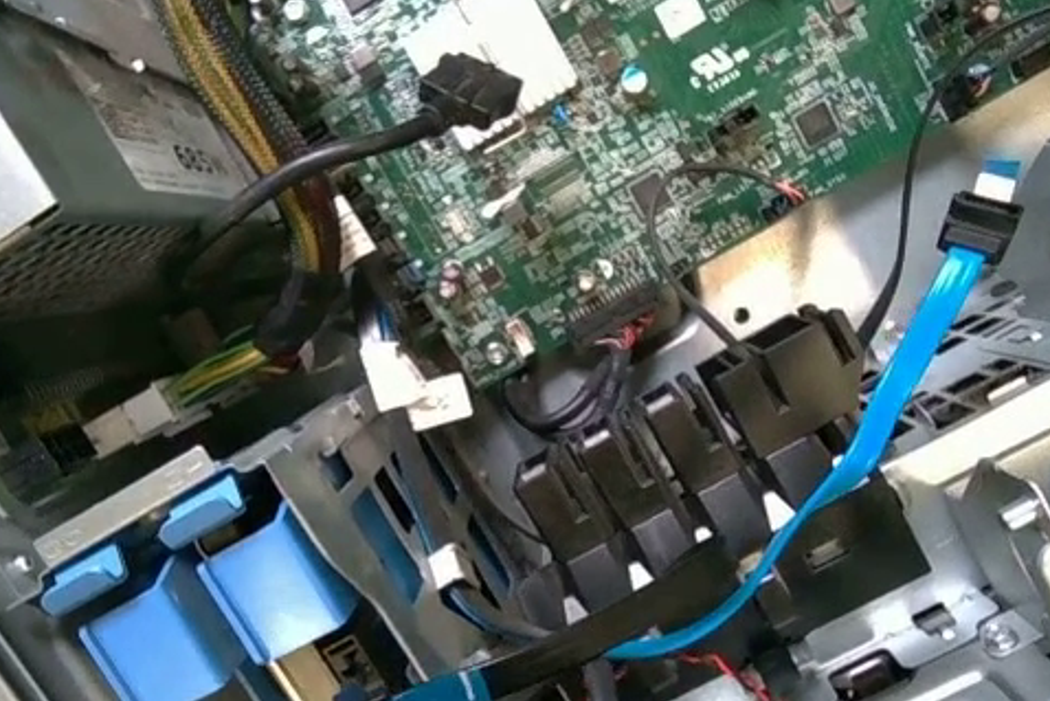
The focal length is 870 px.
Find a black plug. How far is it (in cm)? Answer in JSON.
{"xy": [471, 93], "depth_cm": 23.5}
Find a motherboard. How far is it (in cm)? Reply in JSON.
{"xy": [763, 18], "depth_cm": 28.3}
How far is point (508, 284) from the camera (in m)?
0.304
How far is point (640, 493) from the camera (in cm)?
23.8
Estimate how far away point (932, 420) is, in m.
0.235
